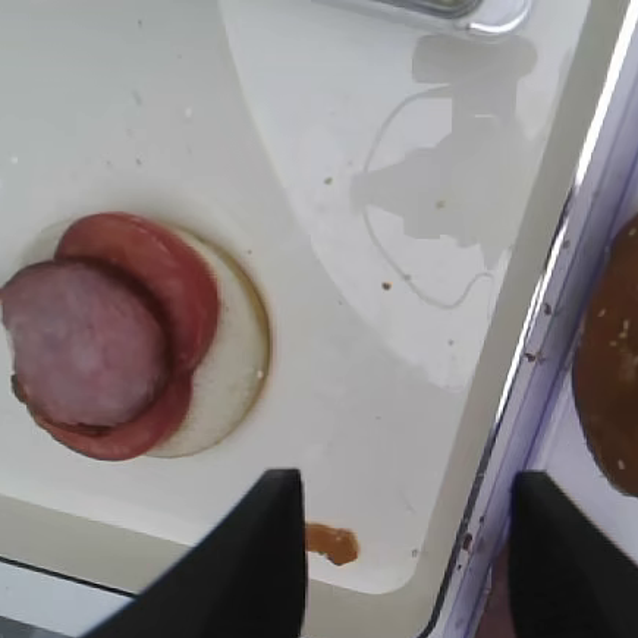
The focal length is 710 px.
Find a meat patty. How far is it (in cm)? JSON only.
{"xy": [87, 333], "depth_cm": 22.7}
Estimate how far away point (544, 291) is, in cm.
24.2
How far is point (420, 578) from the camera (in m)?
0.291
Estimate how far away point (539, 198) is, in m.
0.235
